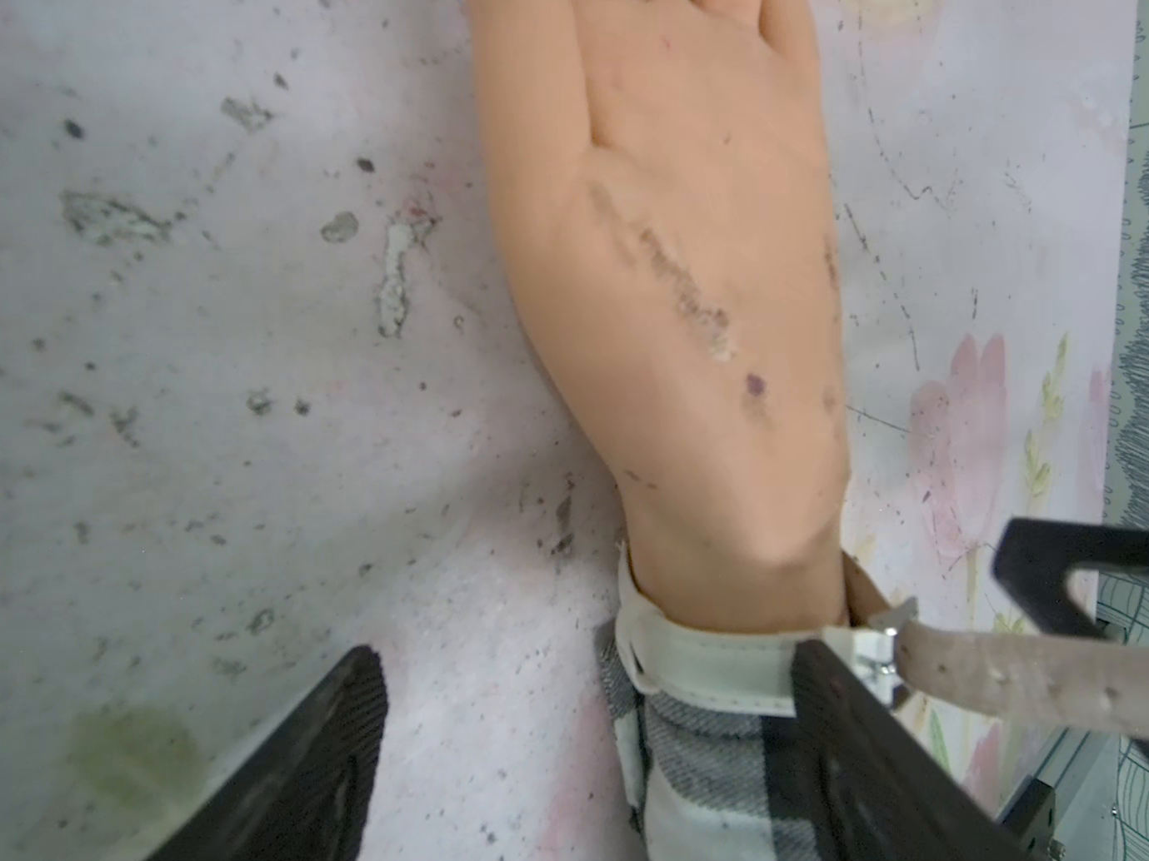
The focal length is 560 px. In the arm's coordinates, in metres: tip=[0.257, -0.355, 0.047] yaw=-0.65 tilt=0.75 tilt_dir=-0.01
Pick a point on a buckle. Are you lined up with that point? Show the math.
Buckle: at (876, 641)
Going straight down, the gripper lands at: (504, 608)
Offset right in the image ≈ 0.049 m
Offset up in the image ≈ 0.001 m
Image right, in the arm's axes = (cos(yaw), sin(yaw)) = (cos(-0.65), sin(-0.65)) = (0.796, -0.605)
Image up, in the arm's axes = (-sin(yaw), cos(yaw)) = (0.605, 0.796)
Move = offset right × image right + offset up × image up = 0.049 × (0.796, -0.605) + 0.001 × (0.605, 0.796) = (0.040, -0.029) m
Target = tip + move = (0.257, -0.355) + (0.040, -0.029) = (0.297, -0.384) m
Distance to move = √(0.040² + (-0.029)²) = 0.049 m
Lined up (within 0.02 m)? 0.049 ≥ 0.02, so no
